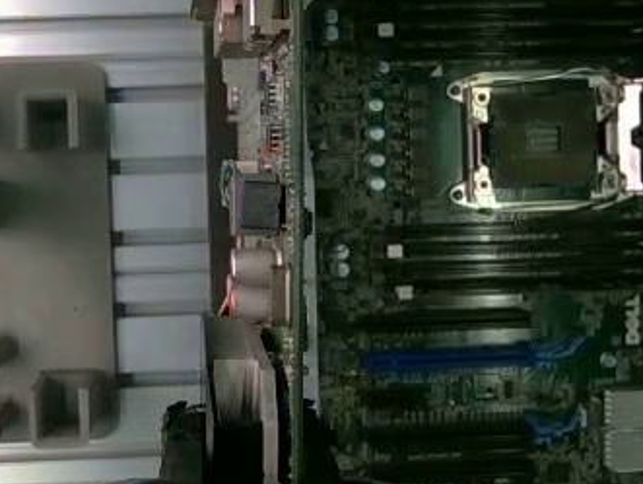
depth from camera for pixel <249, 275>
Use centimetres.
14.8
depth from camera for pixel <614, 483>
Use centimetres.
45.2
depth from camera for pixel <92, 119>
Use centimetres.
40.4
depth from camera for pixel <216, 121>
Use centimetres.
40.1
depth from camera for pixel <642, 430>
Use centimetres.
44.7
